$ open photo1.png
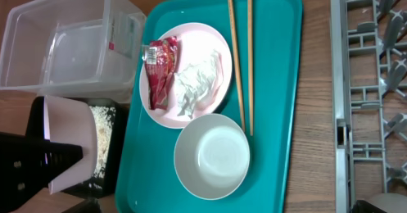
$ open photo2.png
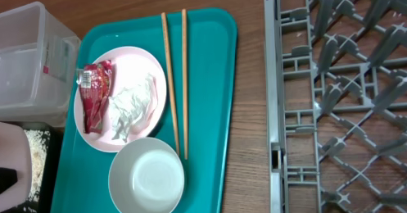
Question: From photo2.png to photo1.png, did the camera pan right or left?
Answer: left

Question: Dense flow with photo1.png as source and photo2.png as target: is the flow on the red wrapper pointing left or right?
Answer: left

